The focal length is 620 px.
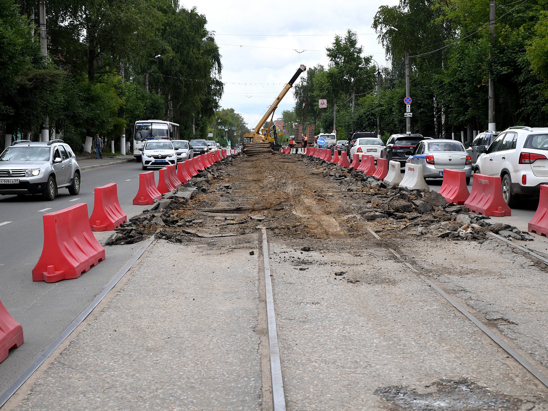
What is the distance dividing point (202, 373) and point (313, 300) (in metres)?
2.24

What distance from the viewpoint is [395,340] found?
5.19 metres

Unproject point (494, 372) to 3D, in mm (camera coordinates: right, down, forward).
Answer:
(1599, 1212, 4453)

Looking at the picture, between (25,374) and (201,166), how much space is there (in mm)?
24852

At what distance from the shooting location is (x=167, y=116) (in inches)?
2850

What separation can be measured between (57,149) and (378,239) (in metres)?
12.1

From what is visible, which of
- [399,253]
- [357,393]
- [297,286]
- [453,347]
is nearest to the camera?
[357,393]

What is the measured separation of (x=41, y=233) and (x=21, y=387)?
7659 mm

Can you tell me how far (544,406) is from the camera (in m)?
3.87

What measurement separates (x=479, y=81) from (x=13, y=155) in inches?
1002

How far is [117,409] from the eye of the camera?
12.9ft

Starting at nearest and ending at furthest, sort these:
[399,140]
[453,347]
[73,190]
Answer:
[453,347] < [73,190] < [399,140]

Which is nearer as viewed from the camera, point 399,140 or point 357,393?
point 357,393

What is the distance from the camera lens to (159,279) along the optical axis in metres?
7.65

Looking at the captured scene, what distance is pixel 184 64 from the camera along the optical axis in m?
63.0

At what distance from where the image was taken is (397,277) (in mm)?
7580

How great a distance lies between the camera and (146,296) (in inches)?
269

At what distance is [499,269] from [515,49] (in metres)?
26.3

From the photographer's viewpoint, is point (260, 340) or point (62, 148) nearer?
point (260, 340)

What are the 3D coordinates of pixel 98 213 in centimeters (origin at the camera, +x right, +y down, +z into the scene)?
(-333, 14, 1180)

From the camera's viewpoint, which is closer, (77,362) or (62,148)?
(77,362)

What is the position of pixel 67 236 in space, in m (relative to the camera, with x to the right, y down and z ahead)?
(-2.70, 0.40, 8.16)

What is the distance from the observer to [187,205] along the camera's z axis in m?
15.4
